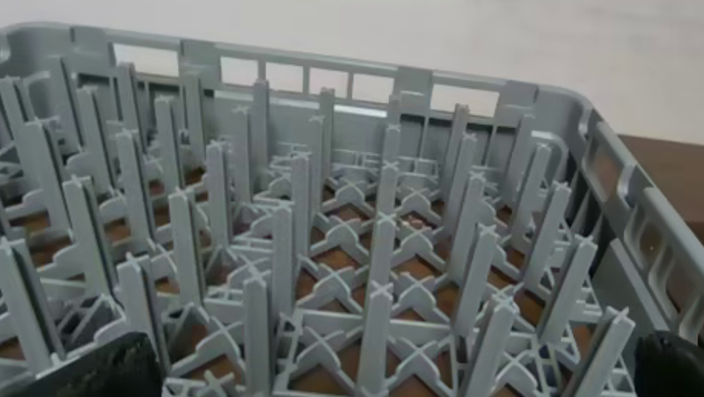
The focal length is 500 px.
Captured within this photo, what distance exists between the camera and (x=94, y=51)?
44.9 centimetres

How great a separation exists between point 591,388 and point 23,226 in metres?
0.366

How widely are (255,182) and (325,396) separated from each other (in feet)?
0.685

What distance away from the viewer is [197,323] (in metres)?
0.298

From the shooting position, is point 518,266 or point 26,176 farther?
point 26,176

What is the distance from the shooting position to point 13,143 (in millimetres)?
422

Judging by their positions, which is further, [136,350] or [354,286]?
[354,286]

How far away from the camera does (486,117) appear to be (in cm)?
44.5

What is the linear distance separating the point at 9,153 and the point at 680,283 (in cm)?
48.7

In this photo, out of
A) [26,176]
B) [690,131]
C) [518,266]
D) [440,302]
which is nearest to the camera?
[440,302]

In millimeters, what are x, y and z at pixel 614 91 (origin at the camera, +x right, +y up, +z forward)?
(317, 129, 574)

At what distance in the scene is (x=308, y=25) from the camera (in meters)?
0.568

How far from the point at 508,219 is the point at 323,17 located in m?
0.311

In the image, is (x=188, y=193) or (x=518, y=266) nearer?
(x=188, y=193)

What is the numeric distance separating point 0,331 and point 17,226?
0.101 meters

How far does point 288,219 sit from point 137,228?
5.52 inches

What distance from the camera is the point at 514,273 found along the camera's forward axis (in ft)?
1.138

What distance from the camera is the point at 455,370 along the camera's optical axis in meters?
0.276

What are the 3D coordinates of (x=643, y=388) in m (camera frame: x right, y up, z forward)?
(0.052, -0.034, 0.085)

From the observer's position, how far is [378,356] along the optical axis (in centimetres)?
22.4

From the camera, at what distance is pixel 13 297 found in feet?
0.762

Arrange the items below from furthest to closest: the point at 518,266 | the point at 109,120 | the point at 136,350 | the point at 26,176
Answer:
the point at 109,120 > the point at 26,176 > the point at 518,266 > the point at 136,350

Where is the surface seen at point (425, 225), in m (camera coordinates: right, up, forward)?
(0.059, -0.021, 0.396)
